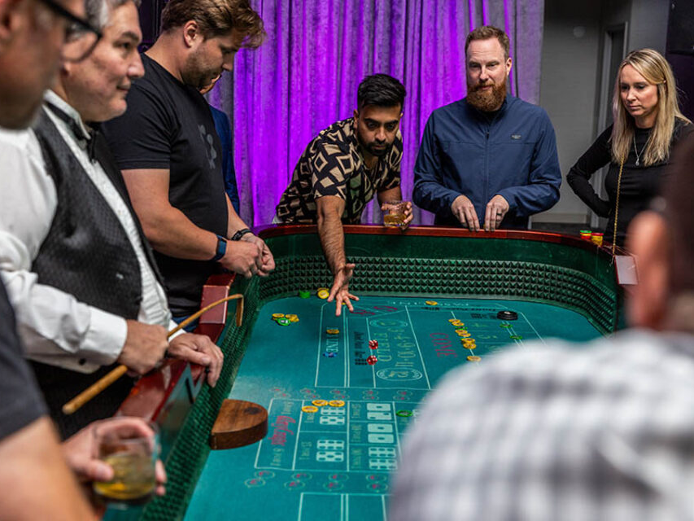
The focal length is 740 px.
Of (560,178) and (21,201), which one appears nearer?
(21,201)

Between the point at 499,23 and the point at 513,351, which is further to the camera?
the point at 499,23

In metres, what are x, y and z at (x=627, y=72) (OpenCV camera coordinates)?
(1.22, -0.82, 3.20)

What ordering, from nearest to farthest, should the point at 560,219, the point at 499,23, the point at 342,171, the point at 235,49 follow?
the point at 235,49 → the point at 342,171 → the point at 499,23 → the point at 560,219

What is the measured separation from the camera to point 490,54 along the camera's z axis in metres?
3.54

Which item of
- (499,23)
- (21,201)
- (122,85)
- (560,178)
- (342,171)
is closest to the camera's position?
(21,201)

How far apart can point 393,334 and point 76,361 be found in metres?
1.41

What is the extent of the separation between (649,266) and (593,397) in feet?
0.38

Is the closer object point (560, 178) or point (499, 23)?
point (560, 178)

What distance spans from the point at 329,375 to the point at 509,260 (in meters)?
1.34

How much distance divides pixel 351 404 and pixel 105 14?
1138mm

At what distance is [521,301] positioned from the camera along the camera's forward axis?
3.16 metres

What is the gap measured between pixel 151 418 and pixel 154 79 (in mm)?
1280

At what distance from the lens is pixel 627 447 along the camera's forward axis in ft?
1.47

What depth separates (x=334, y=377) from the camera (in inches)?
86.4

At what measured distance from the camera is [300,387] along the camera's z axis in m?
2.12

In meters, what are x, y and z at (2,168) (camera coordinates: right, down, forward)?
(-0.57, -0.15, 1.23)

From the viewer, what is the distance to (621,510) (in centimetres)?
44

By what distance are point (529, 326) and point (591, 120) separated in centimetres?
562

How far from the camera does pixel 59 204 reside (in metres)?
1.35

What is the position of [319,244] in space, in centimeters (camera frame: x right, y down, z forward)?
(-12, -7, 326)

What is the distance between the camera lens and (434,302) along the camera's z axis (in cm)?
308

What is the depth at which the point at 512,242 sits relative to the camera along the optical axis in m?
3.25
